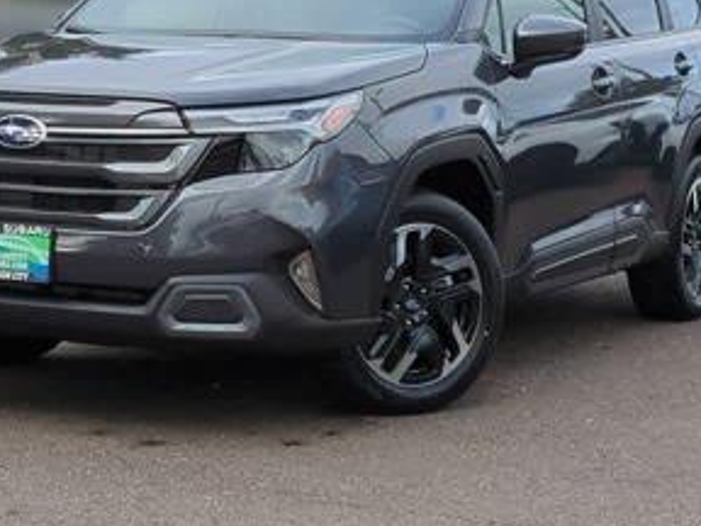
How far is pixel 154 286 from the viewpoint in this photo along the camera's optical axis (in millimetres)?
7523

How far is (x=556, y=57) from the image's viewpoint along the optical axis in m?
8.99

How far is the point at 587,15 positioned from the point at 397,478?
9.65 feet

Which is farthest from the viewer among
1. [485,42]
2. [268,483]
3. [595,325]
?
[595,325]

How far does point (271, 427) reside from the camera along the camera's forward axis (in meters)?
8.05

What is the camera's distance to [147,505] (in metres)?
6.94

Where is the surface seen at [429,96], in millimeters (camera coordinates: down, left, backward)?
(-582, -276, -8179)

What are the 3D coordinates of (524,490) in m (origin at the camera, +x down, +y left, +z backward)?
(0.71, -0.55, -7.38)

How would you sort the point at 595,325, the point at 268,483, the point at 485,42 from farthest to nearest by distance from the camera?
the point at 595,325
the point at 485,42
the point at 268,483

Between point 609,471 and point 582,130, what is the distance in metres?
1.92

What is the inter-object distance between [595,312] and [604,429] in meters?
2.59

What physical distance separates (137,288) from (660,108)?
3.21 metres

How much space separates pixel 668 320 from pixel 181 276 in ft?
12.2

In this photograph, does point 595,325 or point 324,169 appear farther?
point 595,325

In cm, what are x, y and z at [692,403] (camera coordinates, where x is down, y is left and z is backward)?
(53, -128, -887)

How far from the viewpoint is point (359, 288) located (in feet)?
25.4

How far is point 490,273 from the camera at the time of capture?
27.2ft

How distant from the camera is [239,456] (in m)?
7.61

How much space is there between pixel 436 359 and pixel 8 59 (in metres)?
1.86

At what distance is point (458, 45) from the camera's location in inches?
336

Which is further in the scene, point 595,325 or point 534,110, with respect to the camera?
point 595,325

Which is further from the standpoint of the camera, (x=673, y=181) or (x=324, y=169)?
(x=673, y=181)

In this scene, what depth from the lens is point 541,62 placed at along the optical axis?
29.4 ft
